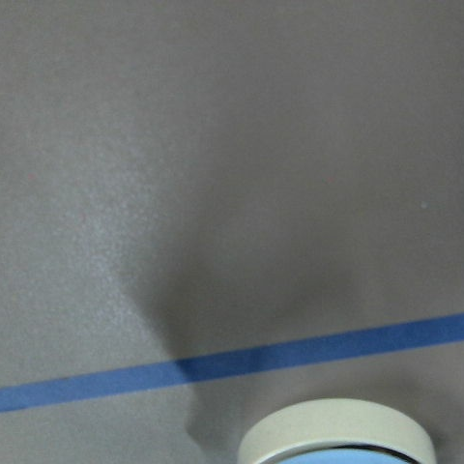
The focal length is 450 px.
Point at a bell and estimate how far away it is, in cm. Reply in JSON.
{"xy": [335, 441], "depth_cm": 13.4}
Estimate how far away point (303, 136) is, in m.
0.104
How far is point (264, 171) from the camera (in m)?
0.108
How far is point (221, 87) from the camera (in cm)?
9.8
